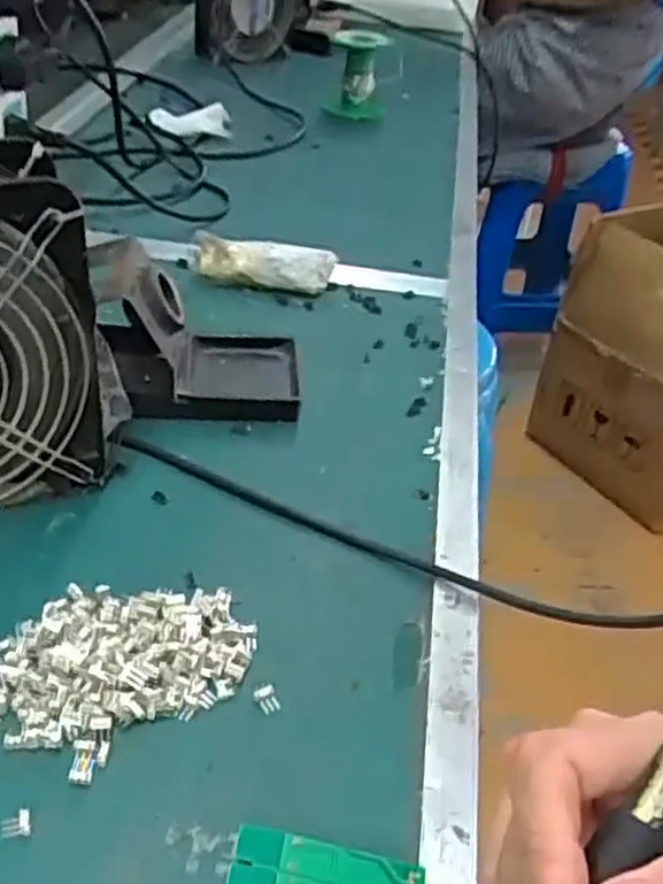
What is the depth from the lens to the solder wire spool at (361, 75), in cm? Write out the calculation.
Edges: (362, 29), (351, 120)
Actual size across the view ≈ 9.7 cm
Apparent size = √((362 - 351)² + (120 - 29)²) = 92 px
Focal length ≈ 860 px
Depth = focal length × actual size / apparent size = 860 × 9.7 / 92 = 90.7 cm
